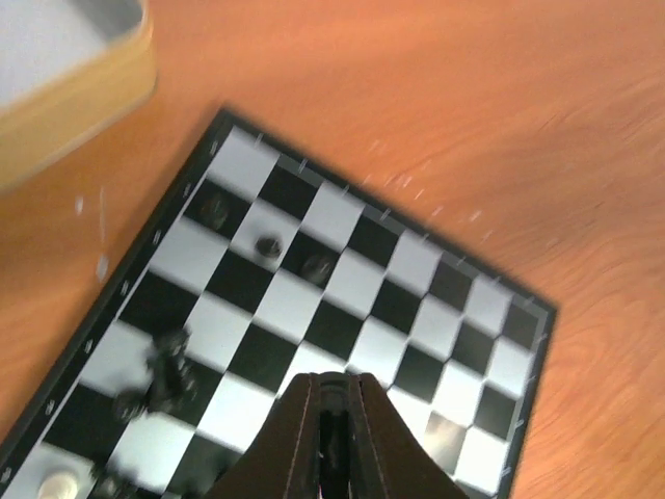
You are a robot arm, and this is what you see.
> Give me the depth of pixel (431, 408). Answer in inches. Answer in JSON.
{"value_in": 10.1}
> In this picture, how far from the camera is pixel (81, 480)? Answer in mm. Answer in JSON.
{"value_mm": 191}
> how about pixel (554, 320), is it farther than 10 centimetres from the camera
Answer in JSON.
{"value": true}
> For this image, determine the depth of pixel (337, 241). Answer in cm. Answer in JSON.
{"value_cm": 25.7}
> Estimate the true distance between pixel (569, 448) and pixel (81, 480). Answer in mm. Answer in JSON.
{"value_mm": 321}
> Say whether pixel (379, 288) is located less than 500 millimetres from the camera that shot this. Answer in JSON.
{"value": true}
